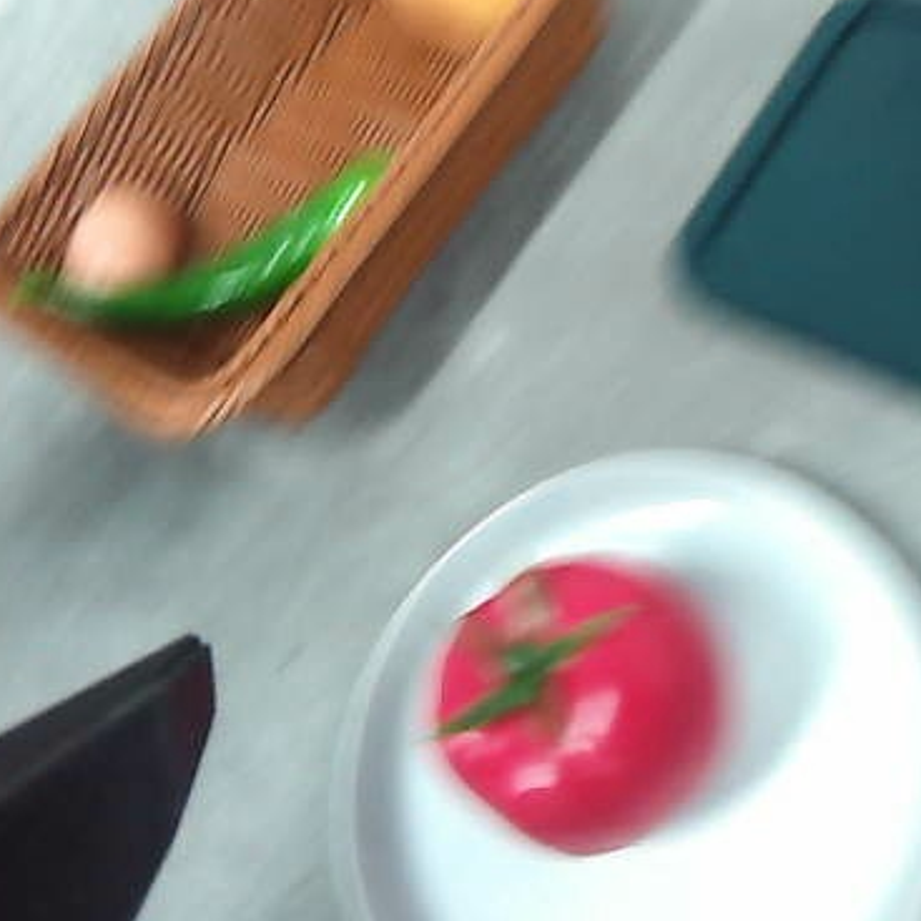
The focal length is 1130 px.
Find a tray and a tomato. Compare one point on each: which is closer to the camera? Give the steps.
Tray: pixel (277, 74), depth ≈ 53.7 cm
Tomato: pixel (578, 683), depth ≈ 29.4 cm
Comparison: 29.4 < 53.7
Closer to the camera: tomato
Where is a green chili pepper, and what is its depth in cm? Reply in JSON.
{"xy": [249, 274], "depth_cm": 44.6}
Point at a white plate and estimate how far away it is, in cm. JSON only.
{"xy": [801, 884], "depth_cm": 30.4}
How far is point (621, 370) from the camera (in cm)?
40.8
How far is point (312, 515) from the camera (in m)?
0.426
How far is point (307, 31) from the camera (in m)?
0.541
